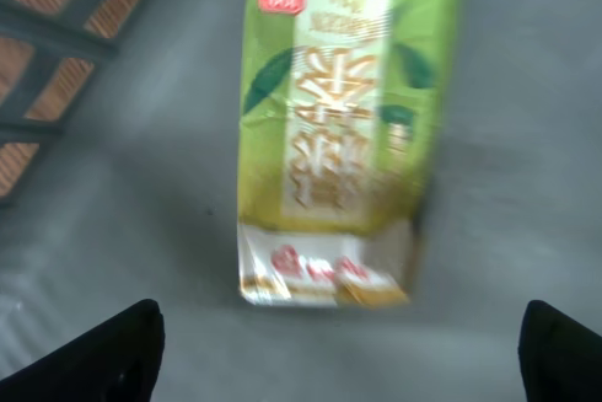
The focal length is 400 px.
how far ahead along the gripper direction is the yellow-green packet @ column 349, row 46 ~4.4 cm.
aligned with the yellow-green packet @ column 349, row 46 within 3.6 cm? No.
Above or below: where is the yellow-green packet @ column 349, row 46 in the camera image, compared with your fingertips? Above.
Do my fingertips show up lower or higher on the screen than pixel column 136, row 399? Higher.
